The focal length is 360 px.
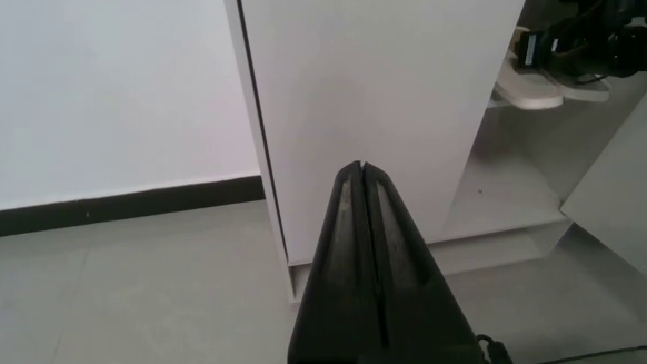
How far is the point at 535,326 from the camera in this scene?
569 mm

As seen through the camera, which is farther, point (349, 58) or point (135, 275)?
point (135, 275)

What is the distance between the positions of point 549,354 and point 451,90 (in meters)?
0.473

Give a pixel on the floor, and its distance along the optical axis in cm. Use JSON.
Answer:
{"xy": [123, 276], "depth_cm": 62.7}

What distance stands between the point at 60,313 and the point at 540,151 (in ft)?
2.745

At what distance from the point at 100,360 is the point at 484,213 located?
2.069 feet

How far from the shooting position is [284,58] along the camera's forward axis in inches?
11.04

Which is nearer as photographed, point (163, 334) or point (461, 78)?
point (461, 78)

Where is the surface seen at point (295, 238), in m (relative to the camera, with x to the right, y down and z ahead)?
(-0.036, 0.070, 0.446)

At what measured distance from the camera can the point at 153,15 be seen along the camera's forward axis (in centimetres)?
47.7

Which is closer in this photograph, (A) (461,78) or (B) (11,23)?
(A) (461,78)

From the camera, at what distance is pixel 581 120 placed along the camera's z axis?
49.7 centimetres

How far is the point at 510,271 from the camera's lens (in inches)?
24.79

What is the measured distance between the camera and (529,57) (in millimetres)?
396

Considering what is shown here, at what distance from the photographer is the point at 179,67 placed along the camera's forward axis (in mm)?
527

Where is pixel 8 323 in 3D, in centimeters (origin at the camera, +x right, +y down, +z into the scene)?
(-50.9, 22.8, 58.2)

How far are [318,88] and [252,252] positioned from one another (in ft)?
1.387

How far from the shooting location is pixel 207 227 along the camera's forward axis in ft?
2.239
